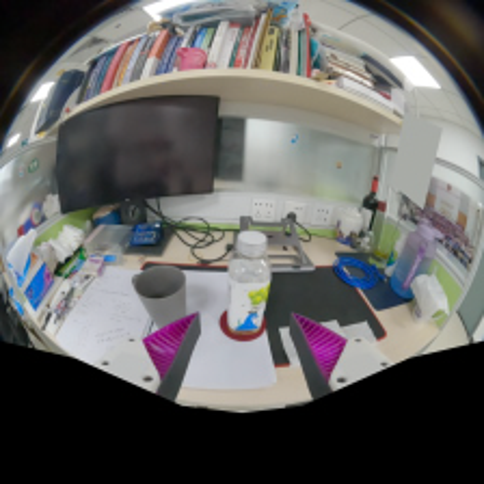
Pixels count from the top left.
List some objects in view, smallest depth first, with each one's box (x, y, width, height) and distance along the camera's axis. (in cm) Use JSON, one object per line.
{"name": "clear plastic bottle", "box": [227, 231, 45, 104], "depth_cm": 24.3}
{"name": "white paper sheet", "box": [182, 270, 95, 119], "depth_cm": 25.4}
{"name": "red round coaster", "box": [220, 311, 46, 30], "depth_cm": 30.9}
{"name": "gray cup", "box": [132, 266, 54, 62], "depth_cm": 32.2}
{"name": "black desk mat", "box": [337, 253, 71, 58], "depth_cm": 39.4}
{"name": "black desk mat", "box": [266, 268, 121, 97], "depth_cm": 41.7}
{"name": "black computer monitor", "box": [56, 95, 164, 119], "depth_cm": 43.8}
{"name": "blue coiled cable", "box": [333, 257, 52, 33], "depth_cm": 46.3}

